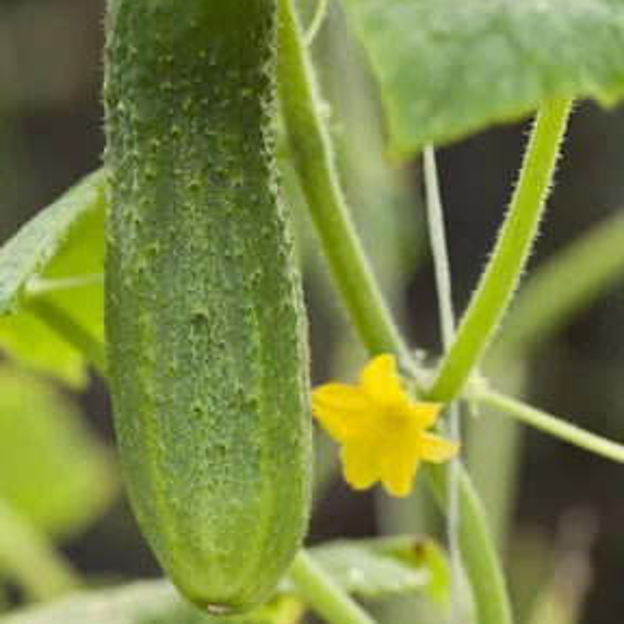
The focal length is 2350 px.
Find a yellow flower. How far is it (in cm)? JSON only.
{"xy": [380, 430], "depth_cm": 48.4}
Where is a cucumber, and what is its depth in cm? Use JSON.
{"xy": [202, 252], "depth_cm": 46.0}
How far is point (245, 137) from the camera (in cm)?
46.4
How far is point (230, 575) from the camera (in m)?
0.458
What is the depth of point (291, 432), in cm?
46.4
